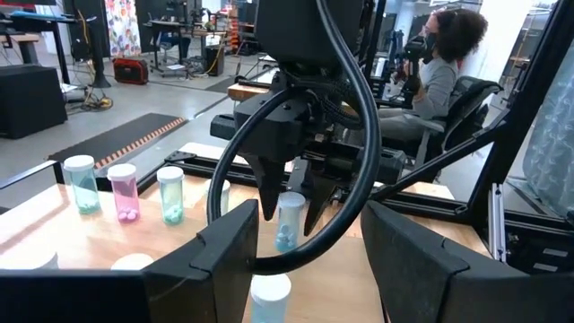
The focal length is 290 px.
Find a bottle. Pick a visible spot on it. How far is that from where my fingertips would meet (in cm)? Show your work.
Where the fingertips would meet: at (315, 214), depth ≈ 11.0 cm
Bottle: at (78, 164), depth ≈ 30.5 cm
Forward = object depth - fingertip depth = 30.5 - 11.0 = 19.5 cm
Right of the fingertips ≈ -23.3 cm
Down from the fingertips ≈ -1.8 cm
Straight-line distance = √(forward² + right² + down²) = √(19.5² + (-23.3)² + (-1.8)²) = 30.4 cm
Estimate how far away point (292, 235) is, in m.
0.33
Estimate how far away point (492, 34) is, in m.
3.54
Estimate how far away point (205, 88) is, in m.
4.95
